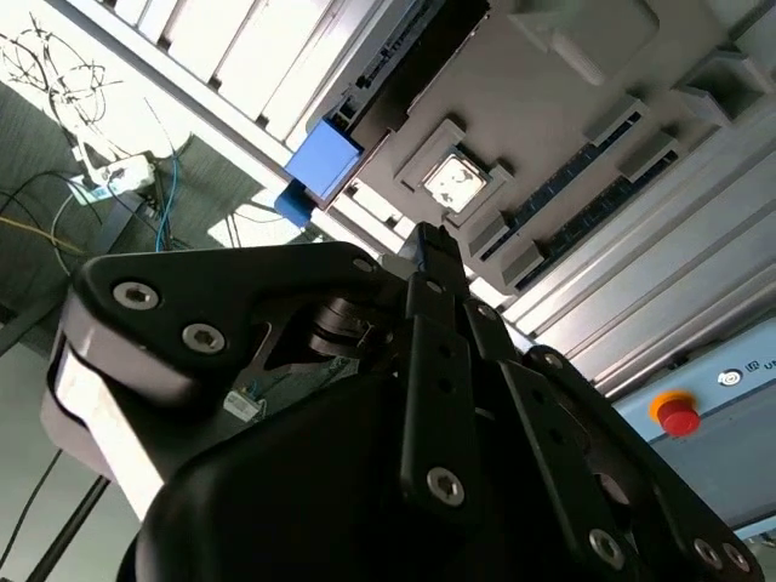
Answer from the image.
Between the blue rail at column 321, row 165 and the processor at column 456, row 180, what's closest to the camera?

The blue rail

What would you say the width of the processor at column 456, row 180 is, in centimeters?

3.5 cm

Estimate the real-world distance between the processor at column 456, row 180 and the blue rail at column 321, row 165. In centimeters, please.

16.3 cm

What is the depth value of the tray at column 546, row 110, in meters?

0.316 m

